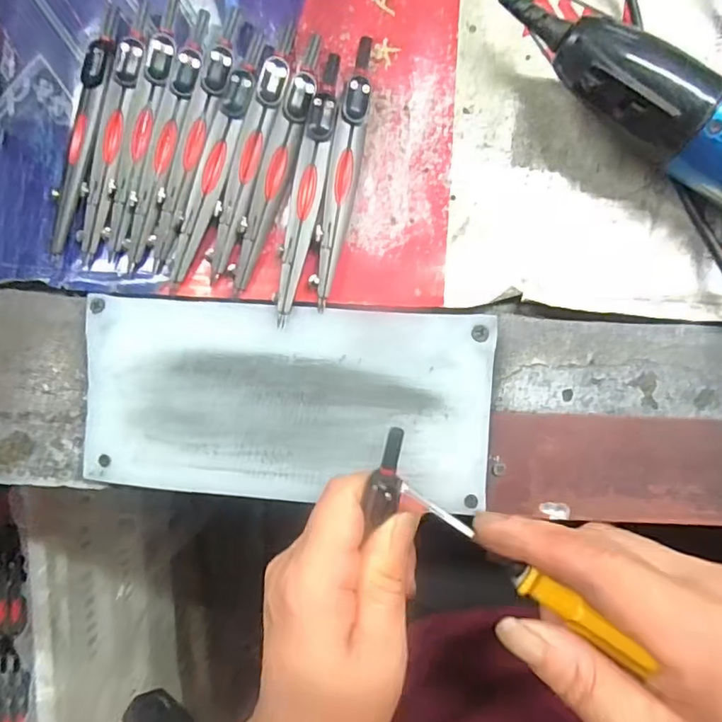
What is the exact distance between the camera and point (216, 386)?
27.4cm

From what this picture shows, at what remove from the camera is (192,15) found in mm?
286

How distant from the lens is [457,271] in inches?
10.70

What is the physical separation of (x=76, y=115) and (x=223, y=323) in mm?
131

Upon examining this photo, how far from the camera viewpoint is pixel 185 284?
0.280 m

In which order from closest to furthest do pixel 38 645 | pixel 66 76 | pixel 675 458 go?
1. pixel 675 458
2. pixel 66 76
3. pixel 38 645

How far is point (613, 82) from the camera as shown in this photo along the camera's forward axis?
0.748 ft

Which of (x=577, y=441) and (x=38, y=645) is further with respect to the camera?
(x=38, y=645)

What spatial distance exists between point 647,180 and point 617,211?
21 mm

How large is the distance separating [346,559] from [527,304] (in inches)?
5.62

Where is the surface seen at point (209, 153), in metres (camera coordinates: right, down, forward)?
(-0.075, -0.102, 0.277)

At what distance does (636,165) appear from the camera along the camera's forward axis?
0.269m

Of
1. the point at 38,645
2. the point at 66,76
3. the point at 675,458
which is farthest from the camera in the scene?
the point at 38,645

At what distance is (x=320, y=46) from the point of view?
0.918ft

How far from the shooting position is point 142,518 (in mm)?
612

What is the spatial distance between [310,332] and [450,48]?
15.6 centimetres

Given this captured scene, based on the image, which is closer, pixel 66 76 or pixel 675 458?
pixel 675 458

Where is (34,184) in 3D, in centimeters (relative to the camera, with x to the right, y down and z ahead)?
(-16.9, -9.1, 29.1)

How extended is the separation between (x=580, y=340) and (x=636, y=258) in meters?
0.046

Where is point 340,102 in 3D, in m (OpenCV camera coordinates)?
(-0.010, -0.124, 0.272)

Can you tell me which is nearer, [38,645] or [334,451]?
[334,451]

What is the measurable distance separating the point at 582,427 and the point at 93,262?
0.835 feet

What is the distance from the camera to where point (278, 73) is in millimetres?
273
